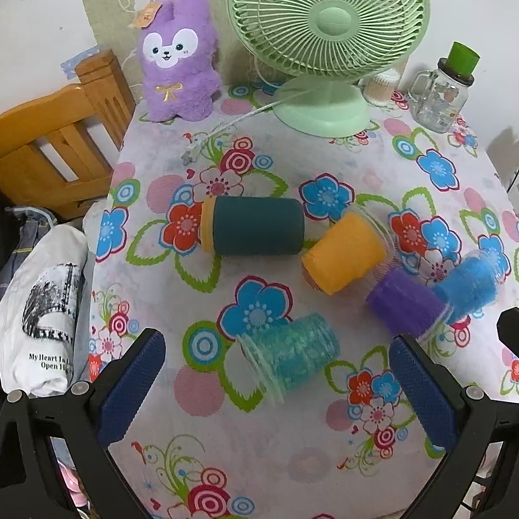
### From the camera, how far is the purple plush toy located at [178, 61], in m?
I'd say 0.310 meters.

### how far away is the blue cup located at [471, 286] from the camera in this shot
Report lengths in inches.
I'd say 9.7 inches.

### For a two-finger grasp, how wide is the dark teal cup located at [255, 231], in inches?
Just about 2.5 inches.

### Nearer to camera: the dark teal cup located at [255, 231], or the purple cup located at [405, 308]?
The nearer one is the purple cup.

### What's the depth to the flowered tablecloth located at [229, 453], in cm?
The depth is 23.1 centimeters.

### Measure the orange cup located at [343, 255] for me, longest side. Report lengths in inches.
Best guess, 3.4 inches.

